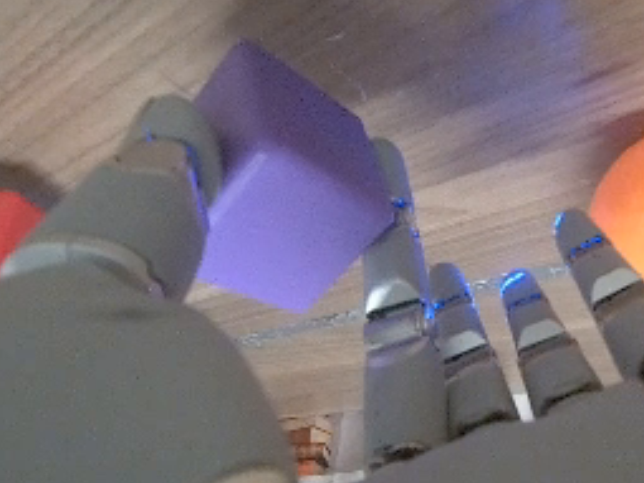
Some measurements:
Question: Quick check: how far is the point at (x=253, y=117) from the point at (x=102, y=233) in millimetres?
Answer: Roughly 55mm.

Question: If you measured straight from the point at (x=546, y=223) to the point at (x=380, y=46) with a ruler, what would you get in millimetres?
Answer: The distance is about 126mm.

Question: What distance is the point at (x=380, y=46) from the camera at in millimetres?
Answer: Close to 189mm.

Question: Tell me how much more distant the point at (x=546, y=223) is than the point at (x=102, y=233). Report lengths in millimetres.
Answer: That's about 175mm.

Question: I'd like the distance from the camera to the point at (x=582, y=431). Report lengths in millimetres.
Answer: It's roughly 65mm from the lens.

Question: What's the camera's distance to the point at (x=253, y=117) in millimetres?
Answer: Depth: 135mm.

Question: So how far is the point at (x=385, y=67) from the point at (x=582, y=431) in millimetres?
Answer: Roughly 152mm.

